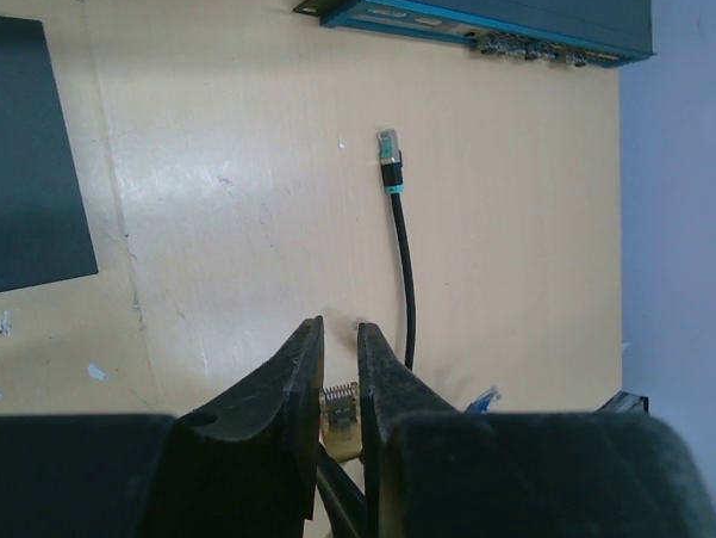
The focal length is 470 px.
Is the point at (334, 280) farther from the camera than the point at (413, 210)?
No
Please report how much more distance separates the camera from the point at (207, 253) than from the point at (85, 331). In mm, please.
37
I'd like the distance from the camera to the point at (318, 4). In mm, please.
273
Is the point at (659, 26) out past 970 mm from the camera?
No
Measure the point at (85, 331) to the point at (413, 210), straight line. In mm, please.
230
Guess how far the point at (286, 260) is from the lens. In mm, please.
282
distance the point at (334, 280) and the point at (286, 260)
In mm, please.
39
